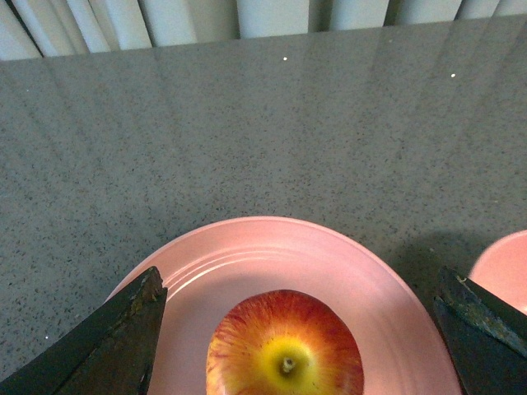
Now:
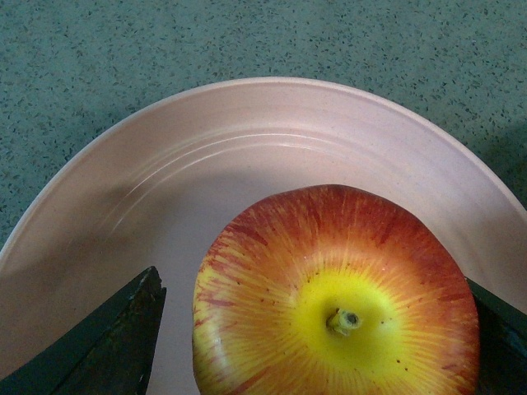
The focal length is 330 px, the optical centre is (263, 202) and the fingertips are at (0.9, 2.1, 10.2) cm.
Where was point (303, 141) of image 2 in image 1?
[278, 256]
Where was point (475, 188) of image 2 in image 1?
[388, 285]
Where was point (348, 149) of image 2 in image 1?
[307, 260]
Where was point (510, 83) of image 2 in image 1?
[418, 206]
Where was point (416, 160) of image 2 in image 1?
[351, 266]
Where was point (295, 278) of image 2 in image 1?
[260, 341]
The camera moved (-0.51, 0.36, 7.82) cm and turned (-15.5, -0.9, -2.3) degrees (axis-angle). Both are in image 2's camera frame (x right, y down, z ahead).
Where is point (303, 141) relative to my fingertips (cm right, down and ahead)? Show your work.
Match in image 1: (278, 256)
Lens distortion: small
Corrected for the turn = (278, 256) rotated by (15.5, 0.9, 2.3) degrees = (283, 167)
Shift in y = 167 - 141 = 26 px
Pixels from centre = 167 - 202 = -35 px
Depth = (focal length · move down - pixels from centre · move ahead) / shift = (330 · 0.36 - (-35) · 7.82) / 26 = (118.8 - (-273.7)) / 26 = 392.5 / 26 = 15.1 cm
Right of the camera = (x - centre x) · depth / focal length = (303 - 263) · 15.1 / 330 = 1.8 cm
Down from the camera = (y - centre y) · depth / focal length = (141 - 202) · 15.1 / 330 = -2.8 cm
From the fingertips = (right, down, depth) - fingertips = (1.8, -2.8, 15.1) - (0.9, 2.1, 10.2) = (0.9, -4.9, 4.9) cm
Would the fingertips close on that exact spot? no
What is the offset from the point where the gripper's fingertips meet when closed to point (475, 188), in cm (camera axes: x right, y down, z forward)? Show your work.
Match in image 1: (388, 285)
Lens distortion: small
Corrected for the turn = (388, 285) rotated by (15.5, 0.9, 2.3) degrees = (388, 199)
Shift in x = 388 - 475 = -87 px
Pixels from centre = 388 - 263 = 125 px
Depth = (focal length · move right - pixels from centre · move ahead) / shift = (330 · (-0.51) - 125 · 7.82) / (-87) = (-168.3 - 977.5) / (-87) = -1145.8 / (-87) = 13.2 cm
Right of the camera = (x - centre x) · depth / focal length = (475 - 263) · 13.2 / 330 = 8.5 cm
Down from the camera = (y - centre y) · depth / focal length = (188 - 202) · 13.2 / 330 = -0.6 cm
From the fingertips = (right, down, depth) - fingertips = (8.5, -0.6, 13.2) - (0.9, 2.1, 10.2) = (7.6, -2.7, 3.0) cm
Would the fingertips close on that exact spot? no
